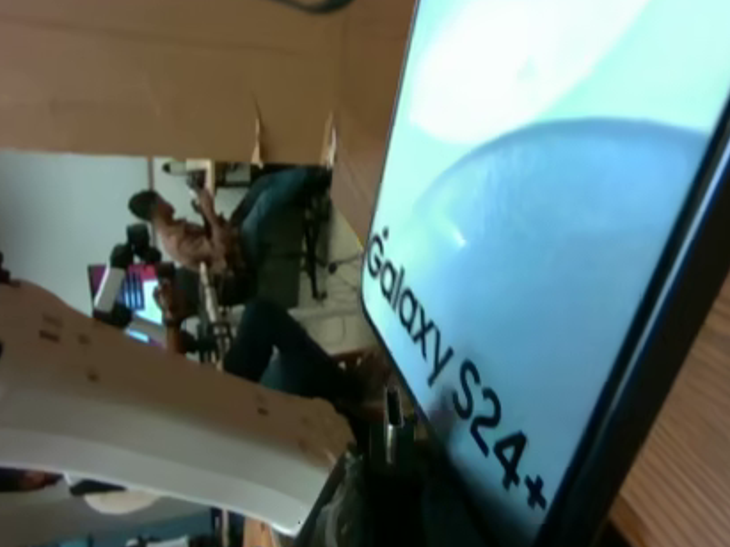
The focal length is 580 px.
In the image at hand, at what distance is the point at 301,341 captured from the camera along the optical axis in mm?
2128

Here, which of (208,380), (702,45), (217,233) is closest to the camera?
(702,45)

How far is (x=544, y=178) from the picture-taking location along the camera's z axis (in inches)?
2.81

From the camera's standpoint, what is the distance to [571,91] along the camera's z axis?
0.220 feet

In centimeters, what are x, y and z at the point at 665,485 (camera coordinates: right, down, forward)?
(16.3, 11.5, 29.9)

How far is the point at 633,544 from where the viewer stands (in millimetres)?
321

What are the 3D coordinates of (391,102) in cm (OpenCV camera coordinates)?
(3.1, -19.0, 63.7)

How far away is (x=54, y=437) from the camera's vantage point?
0.234 metres

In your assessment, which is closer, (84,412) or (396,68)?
(84,412)

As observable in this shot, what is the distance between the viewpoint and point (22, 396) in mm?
221

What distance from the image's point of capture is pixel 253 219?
3.524 m

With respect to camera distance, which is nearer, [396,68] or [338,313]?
[396,68]

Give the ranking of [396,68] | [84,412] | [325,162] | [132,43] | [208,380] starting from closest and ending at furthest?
[84,412], [208,380], [396,68], [132,43], [325,162]

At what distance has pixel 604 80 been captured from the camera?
6.2cm

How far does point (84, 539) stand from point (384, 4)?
3955mm

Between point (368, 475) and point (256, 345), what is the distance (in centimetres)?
207.5

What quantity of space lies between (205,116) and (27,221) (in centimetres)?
322.8

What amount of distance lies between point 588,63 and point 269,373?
204.1 centimetres

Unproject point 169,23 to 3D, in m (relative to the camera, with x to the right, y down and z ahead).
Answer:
(-0.237, -0.305, 0.720)

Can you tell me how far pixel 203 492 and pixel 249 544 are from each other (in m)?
1.703

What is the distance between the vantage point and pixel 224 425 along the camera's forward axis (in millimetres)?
272

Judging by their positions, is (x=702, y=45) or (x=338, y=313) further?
(x=338, y=313)
